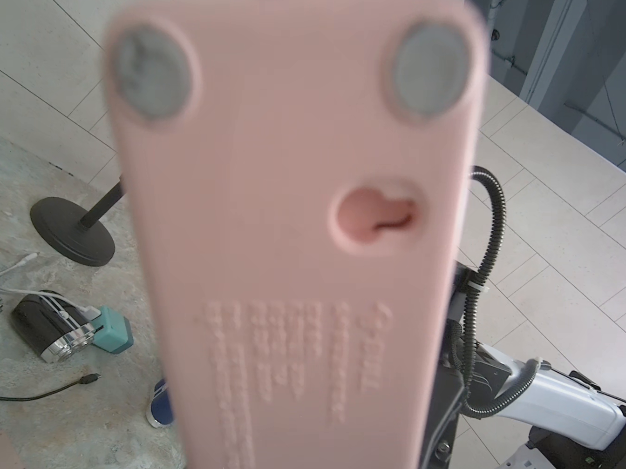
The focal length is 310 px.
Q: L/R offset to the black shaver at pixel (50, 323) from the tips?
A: left 25.6 centimetres
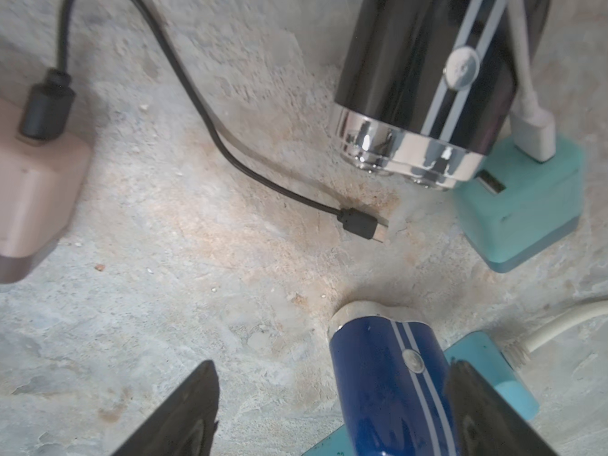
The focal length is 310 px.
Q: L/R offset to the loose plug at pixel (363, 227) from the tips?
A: right 1.3 centimetres
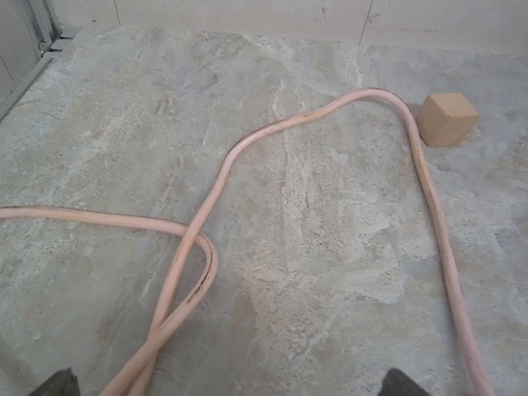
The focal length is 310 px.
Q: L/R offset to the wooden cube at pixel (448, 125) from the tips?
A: right 17.1 centimetres
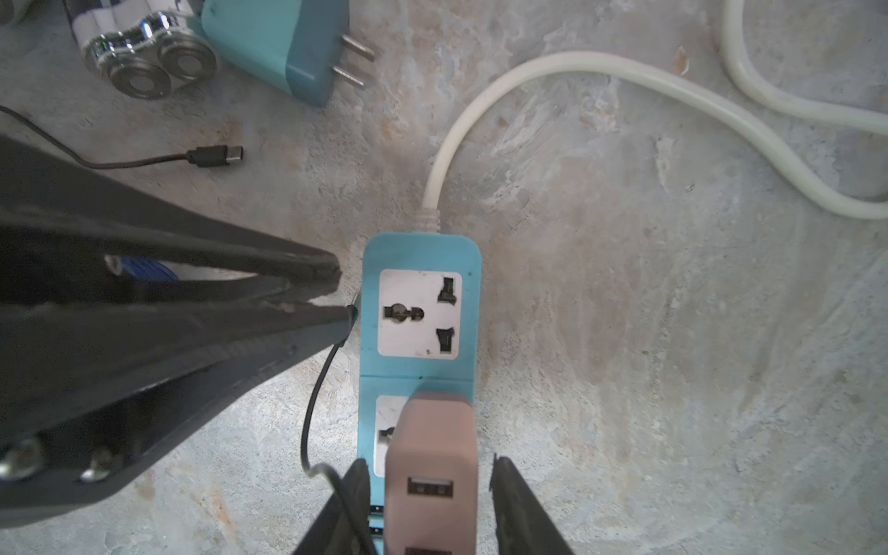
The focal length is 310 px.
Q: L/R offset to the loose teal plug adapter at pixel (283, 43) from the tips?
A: left 5.9 centimetres
